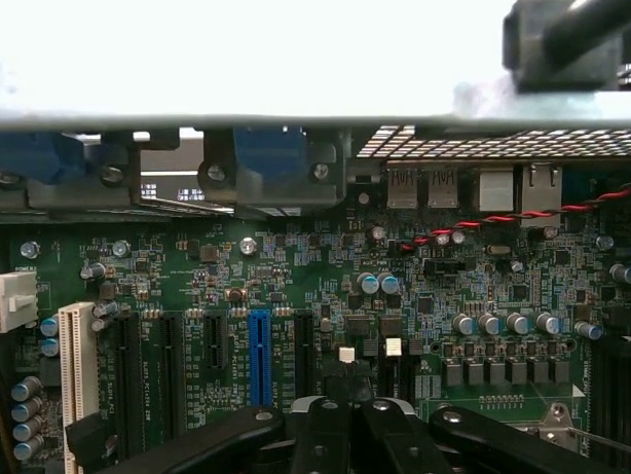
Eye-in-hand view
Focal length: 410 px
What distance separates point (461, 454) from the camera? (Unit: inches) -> 3.6 inches
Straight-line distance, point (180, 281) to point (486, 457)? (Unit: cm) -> 14.6 centimeters
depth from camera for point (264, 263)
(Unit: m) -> 0.190 meters
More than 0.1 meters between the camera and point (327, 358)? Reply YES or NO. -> YES
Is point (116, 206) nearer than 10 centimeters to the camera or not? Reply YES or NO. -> YES
